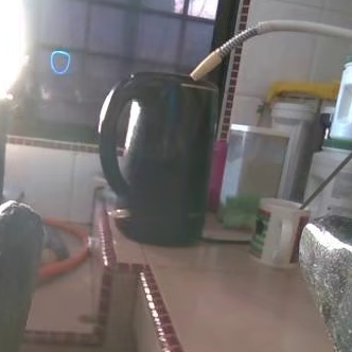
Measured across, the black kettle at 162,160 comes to 17.0 cm.
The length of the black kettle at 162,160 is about 25.5 cm.
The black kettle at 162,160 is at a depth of 63.4 cm.
